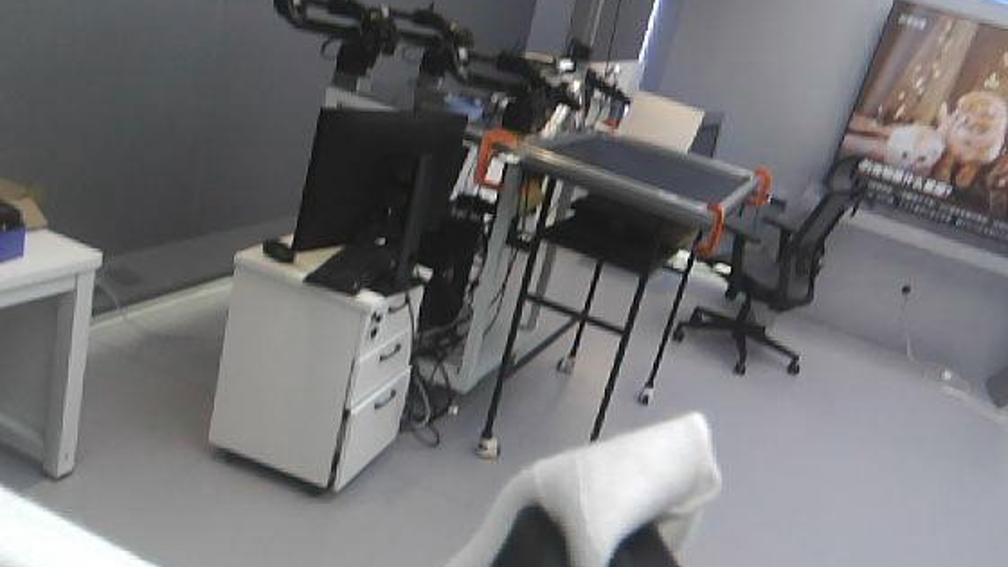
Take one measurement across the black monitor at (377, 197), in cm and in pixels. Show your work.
Actual span ≈ 39.4 cm
Edges: (367, 246), (396, 112)
Span in the image = √((396 − 367)² + (246 − 112)²) = 137 px
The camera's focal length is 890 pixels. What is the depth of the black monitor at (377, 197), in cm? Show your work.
Depth = focal length × actual span / span in the image = 890 × 39.4 / 137 = 256.0 cm
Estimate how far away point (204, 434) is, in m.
2.74
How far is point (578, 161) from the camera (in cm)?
308.9
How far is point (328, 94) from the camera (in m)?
3.25
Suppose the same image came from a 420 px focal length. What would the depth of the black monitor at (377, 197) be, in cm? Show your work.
Depth = focal length × actual span / span in the image = 420 × 39.4 / 137 = 120.8 cm
